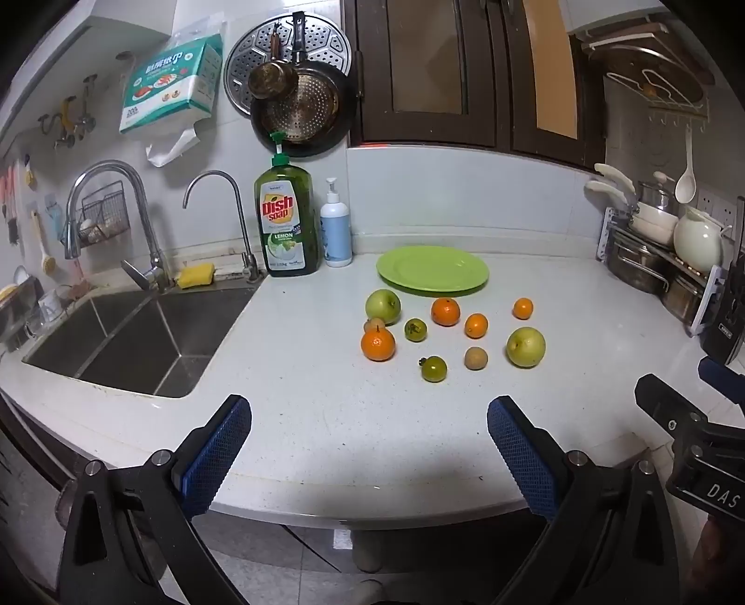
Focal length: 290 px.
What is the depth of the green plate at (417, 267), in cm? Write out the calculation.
True size ≈ 21.8 cm
Opposite edges: (376, 266), (488, 271)
Apparent size = √((488 - 376)² + (271 - 266)²) = 112 px
Depth = focal length · true size / apparent size = 290 · 21.8 / 112 = 56.4 cm
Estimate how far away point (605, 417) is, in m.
0.228
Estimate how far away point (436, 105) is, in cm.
54.8
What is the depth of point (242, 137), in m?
0.511
